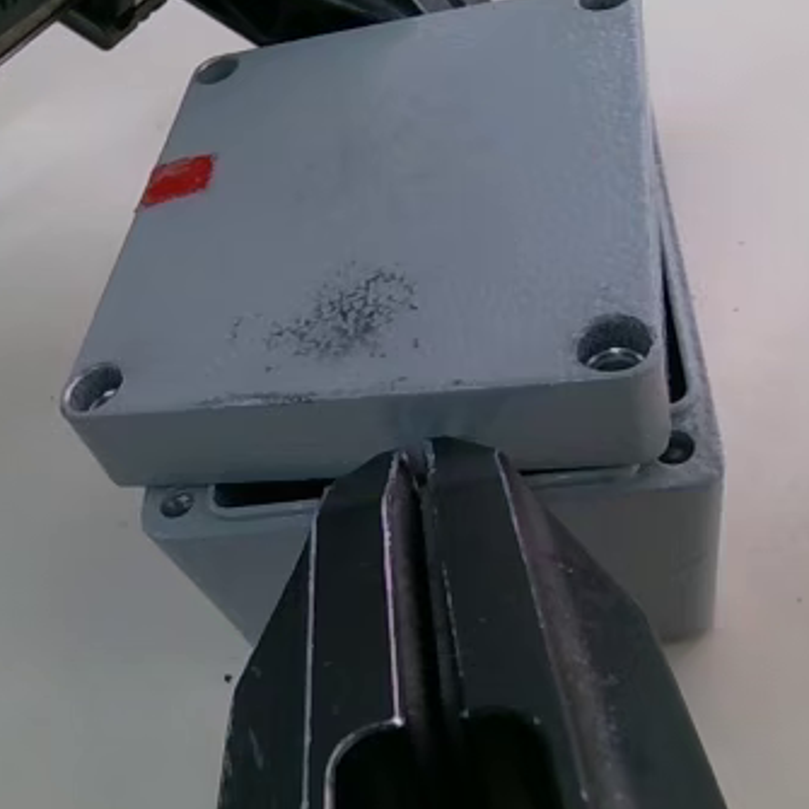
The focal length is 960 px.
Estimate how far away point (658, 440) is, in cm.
9.8
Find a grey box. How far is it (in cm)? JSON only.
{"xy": [394, 247], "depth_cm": 11.1}
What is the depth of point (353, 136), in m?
0.127
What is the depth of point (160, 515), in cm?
11.6
